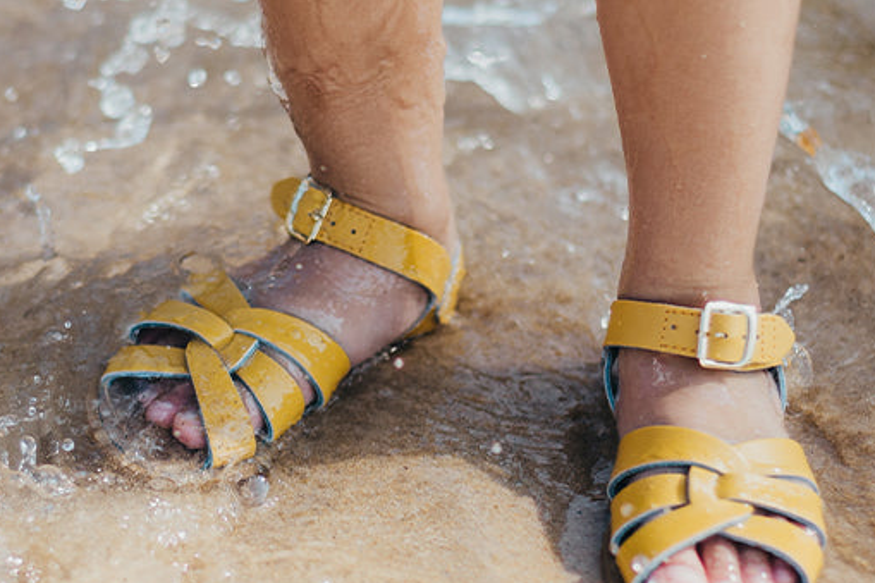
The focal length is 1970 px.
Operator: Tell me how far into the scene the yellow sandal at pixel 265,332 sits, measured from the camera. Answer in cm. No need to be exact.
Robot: The distance between the lens and the yellow sandal at pixel 265,332 is 63 cm.
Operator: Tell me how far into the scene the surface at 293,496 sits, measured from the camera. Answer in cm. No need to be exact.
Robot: The distance between the lens and the surface at 293,496 is 60 cm.
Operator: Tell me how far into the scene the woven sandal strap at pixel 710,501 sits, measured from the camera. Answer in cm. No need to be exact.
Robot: The distance between the lens and the woven sandal strap at pixel 710,501 is 56 cm.
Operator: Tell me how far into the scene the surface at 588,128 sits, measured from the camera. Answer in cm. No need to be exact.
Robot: The distance between the lens and the surface at 588,128 is 80 cm.
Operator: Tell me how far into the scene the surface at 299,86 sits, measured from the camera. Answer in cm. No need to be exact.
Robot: The distance between the lens and the surface at 299,86 is 64 cm.
